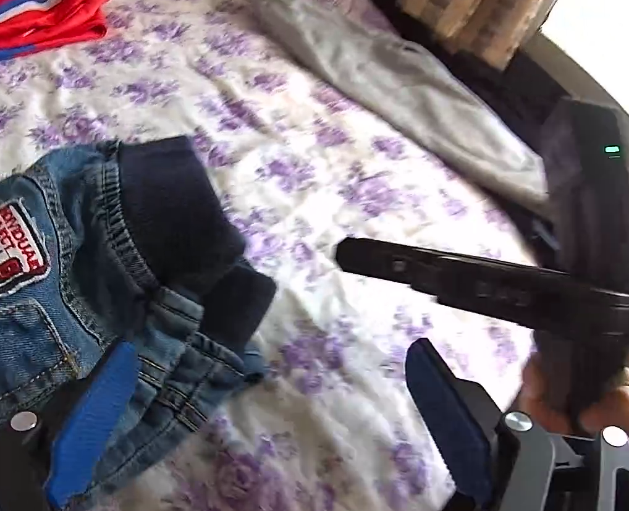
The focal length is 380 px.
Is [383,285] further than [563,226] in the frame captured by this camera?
Yes

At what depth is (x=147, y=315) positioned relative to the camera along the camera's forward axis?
144mm

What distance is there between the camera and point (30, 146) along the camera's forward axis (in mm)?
226

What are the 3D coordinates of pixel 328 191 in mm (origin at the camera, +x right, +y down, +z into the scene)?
(13, -56, 331)

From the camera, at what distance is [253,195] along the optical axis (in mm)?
287

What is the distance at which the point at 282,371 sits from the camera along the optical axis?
21.2 cm

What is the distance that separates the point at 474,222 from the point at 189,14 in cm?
47.8

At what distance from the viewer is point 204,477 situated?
0.527ft

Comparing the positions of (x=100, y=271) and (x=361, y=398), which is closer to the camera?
(x=100, y=271)

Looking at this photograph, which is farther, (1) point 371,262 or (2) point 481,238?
(2) point 481,238

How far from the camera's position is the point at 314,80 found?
459mm

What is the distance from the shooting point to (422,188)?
0.401 m

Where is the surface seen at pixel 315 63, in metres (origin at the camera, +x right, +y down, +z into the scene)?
(0.006, -0.257, 0.465)

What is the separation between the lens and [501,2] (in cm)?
62.1

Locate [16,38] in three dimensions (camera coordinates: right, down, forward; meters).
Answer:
(-0.310, -0.234, 0.263)

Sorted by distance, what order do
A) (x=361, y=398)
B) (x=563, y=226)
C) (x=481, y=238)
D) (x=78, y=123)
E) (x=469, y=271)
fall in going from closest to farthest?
(x=469, y=271) < (x=563, y=226) < (x=361, y=398) < (x=78, y=123) < (x=481, y=238)

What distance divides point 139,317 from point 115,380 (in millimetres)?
59

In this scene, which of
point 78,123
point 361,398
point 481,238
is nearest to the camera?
point 361,398

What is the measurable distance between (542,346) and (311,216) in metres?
0.197

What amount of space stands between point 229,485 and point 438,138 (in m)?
0.457

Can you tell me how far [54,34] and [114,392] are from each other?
0.414m

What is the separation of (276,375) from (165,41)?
16.10 inches

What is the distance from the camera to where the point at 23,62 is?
271 millimetres
